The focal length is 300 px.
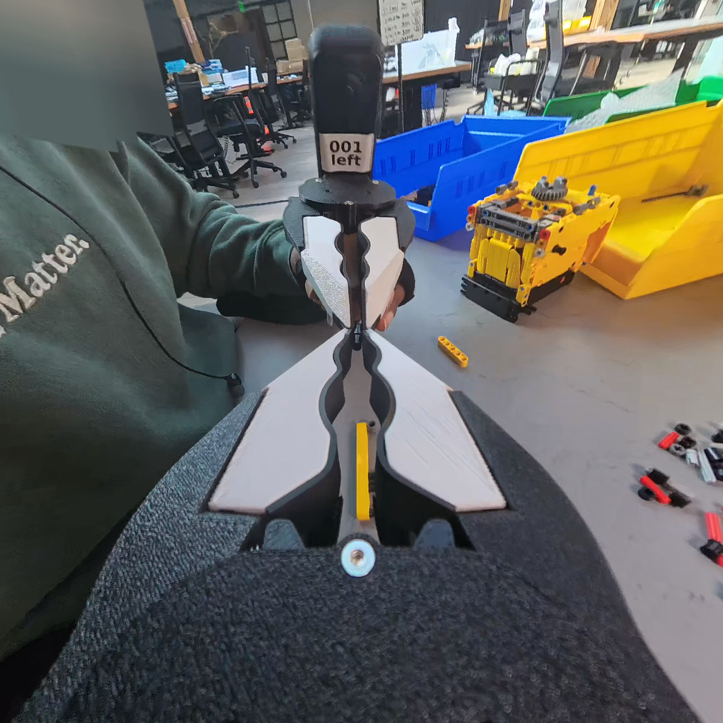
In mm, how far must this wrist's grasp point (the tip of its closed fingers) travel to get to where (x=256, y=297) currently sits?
265

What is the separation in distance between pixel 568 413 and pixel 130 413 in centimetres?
30.5

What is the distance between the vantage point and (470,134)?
59.7 centimetres

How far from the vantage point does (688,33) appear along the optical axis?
203.7cm

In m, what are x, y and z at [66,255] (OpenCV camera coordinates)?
(-0.183, -0.066, 0.188)

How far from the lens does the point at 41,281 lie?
0.168 metres

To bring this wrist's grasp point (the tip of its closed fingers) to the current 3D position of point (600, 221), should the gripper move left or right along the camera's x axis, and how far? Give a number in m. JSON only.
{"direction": "right", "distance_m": 0.211}

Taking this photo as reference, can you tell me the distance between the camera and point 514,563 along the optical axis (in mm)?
54

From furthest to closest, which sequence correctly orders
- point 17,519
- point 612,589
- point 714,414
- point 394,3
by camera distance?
point 394,3, point 714,414, point 17,519, point 612,589

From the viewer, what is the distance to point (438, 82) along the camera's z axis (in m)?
2.309

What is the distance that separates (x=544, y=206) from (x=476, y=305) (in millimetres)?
107

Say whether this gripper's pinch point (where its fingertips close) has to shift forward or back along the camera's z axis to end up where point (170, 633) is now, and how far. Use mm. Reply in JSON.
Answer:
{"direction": "back", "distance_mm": 110}

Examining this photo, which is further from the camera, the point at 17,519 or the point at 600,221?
the point at 600,221

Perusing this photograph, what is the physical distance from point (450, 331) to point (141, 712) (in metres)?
0.309

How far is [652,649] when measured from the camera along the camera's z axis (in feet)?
0.459

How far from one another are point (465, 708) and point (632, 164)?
60.1 centimetres

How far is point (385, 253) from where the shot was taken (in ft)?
0.601

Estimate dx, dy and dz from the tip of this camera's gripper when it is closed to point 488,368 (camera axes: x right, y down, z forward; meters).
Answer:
(0.113, 0.020, 0.118)

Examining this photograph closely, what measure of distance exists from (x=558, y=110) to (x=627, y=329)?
587 millimetres

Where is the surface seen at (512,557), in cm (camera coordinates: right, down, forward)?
(2.8, 3.6, 5.5)

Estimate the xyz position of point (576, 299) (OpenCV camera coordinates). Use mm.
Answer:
(227, -65, 320)

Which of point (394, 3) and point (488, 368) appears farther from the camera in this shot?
point (394, 3)

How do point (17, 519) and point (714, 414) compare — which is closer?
point (17, 519)

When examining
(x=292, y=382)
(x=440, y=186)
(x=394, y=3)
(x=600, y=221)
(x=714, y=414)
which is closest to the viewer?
(x=292, y=382)

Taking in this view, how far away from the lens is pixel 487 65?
405.2 cm

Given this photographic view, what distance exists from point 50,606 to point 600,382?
39.1cm

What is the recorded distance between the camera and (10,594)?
0.495 feet
